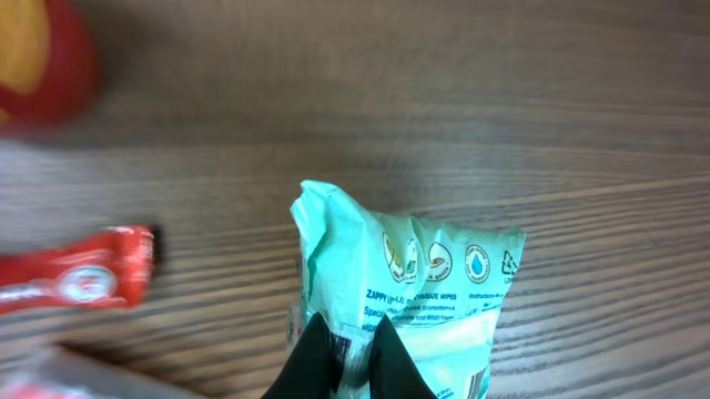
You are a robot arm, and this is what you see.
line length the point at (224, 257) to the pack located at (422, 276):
95 mm
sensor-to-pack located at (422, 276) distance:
94 mm
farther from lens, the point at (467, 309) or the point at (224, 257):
the point at (224, 257)
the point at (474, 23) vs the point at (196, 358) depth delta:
24 mm
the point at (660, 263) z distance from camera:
234 mm
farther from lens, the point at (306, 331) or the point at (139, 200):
the point at (139, 200)
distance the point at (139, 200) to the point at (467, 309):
130 mm
